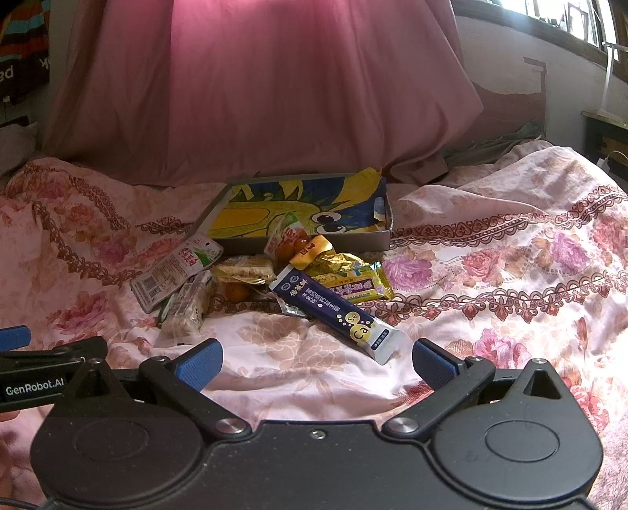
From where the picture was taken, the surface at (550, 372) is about 7 cm away.
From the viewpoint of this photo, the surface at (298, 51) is 63 cm away.
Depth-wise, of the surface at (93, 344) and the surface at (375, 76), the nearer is the surface at (93, 344).
